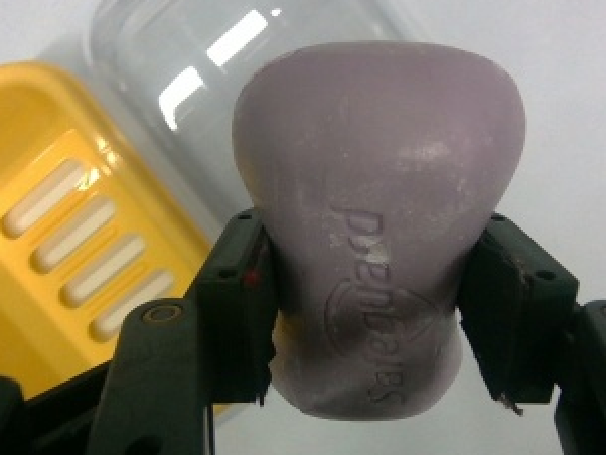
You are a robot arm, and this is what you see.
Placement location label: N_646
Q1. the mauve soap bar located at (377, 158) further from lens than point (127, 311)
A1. no

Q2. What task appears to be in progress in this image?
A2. A gripper is holding a bar of soap above a surface.

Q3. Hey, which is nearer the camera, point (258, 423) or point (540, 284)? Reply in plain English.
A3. Measured from the camera, the closer of point (258, 423) and point (540, 284) is point (540, 284).

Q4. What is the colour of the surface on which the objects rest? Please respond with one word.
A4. White

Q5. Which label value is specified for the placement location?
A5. The value is N_646.

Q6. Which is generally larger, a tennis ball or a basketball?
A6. A basketball is generally larger than a tennis ball.

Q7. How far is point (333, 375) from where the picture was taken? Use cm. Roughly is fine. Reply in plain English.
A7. The z-distance from the camera to point (333, 375) is 8cm.

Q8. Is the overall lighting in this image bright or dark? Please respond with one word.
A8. Bright

